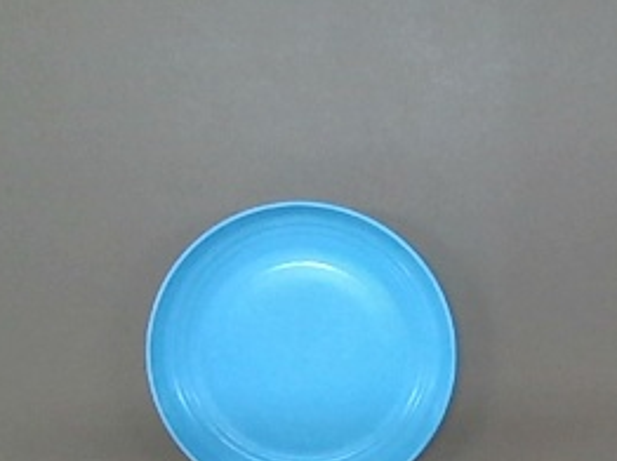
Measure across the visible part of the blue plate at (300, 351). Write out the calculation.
Physical size ≈ 19.8 cm
Edges: (147, 353), (455, 353)
Apparent size = 455 - 147 = 308 px
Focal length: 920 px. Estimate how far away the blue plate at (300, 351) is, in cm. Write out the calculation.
Depth = focal length × physical size / apparent size = 920 × 19.8 / 308 = 59.1 cm
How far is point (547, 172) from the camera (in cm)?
59.3
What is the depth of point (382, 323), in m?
0.600
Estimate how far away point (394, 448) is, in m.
0.602
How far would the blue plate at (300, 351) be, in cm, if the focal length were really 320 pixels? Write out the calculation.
Depth = focal length × physical size / apparent size = 320 × 19.8 / 308 = 20.6 cm
